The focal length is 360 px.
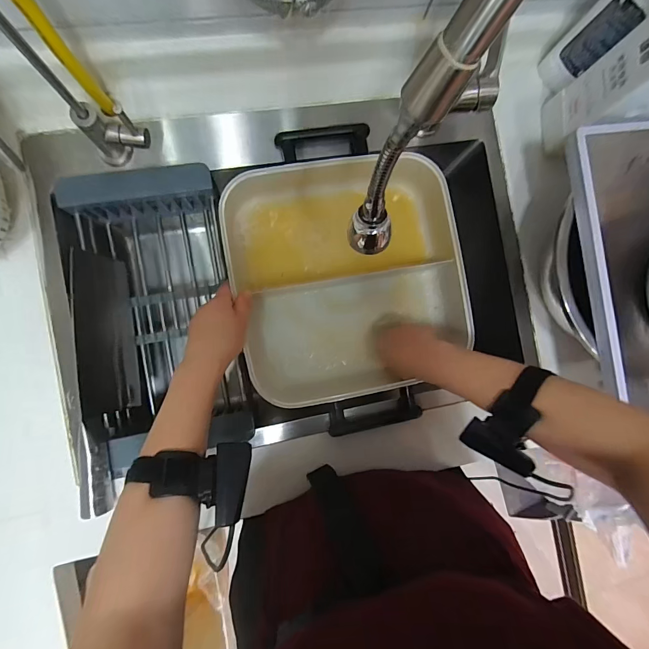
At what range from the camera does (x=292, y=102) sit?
0.492m

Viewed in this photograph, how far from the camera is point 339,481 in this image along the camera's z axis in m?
0.417

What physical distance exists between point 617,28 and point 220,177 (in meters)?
0.522

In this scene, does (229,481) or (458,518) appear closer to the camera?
(229,481)

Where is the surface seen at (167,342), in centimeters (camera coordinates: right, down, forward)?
(-23.6, 2.7, 53.5)

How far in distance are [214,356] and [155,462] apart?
112 millimetres

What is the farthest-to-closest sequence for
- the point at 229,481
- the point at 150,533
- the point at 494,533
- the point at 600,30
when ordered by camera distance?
the point at 600,30 → the point at 494,533 → the point at 229,481 → the point at 150,533

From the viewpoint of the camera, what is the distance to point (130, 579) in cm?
25.0

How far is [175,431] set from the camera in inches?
12.65

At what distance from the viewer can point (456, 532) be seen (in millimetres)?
355

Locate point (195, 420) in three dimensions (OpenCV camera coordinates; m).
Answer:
(-0.122, 0.091, 0.336)

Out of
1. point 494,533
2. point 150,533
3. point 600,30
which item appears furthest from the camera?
point 600,30

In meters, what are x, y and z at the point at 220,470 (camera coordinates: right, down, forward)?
(-0.094, 0.133, 0.323)

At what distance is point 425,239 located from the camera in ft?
1.796

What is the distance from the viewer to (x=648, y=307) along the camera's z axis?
40.2cm

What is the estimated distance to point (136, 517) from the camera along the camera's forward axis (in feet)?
0.898

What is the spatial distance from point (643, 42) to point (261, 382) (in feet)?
1.960

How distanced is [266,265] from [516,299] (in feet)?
1.231

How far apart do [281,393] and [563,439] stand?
34.1cm

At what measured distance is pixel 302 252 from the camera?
0.526 metres

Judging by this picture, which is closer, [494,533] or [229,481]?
[229,481]

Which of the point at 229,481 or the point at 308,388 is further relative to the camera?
the point at 308,388

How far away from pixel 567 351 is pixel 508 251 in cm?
17.2
